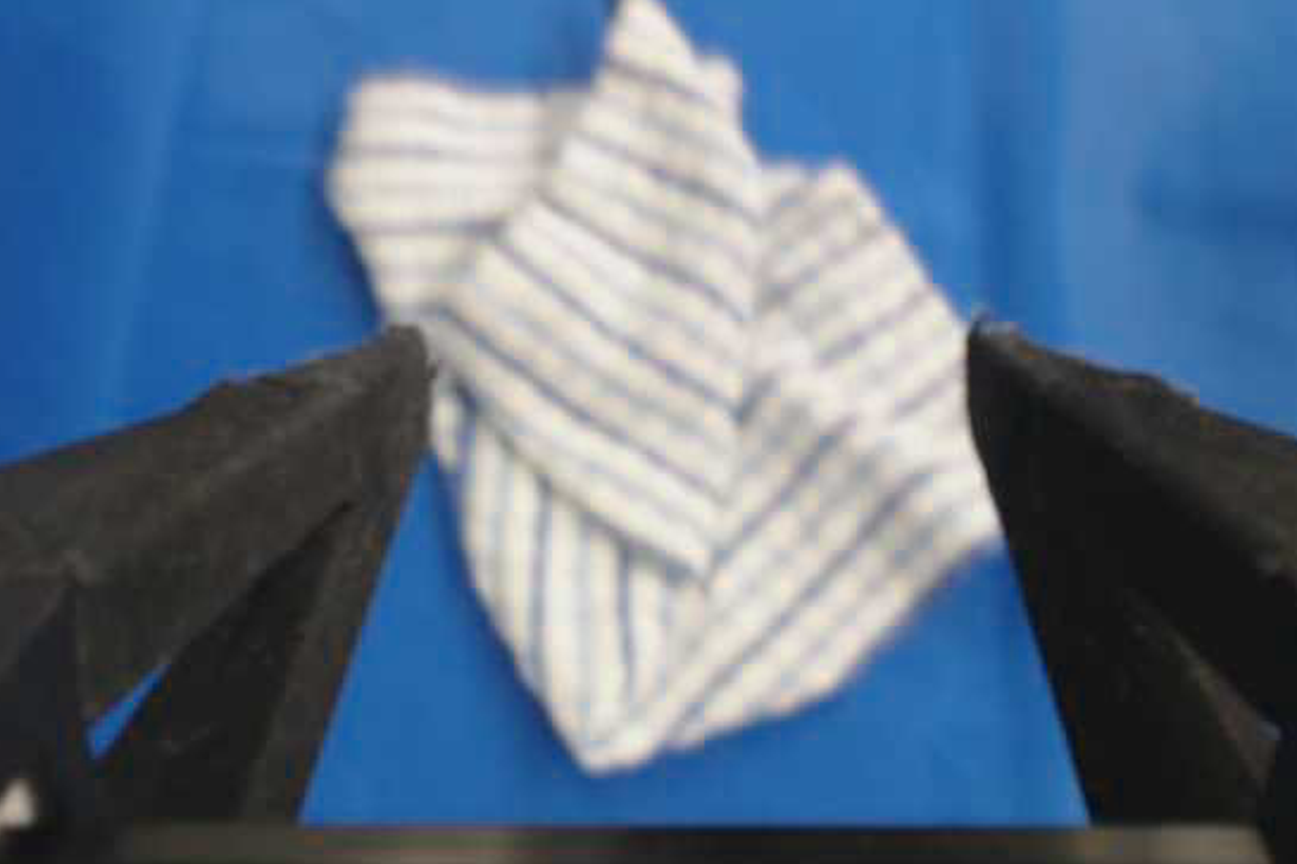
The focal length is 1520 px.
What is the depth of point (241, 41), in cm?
54.3
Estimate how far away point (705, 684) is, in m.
0.46
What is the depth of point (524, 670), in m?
0.46
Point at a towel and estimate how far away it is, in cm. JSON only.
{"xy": [655, 420], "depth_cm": 47.9}
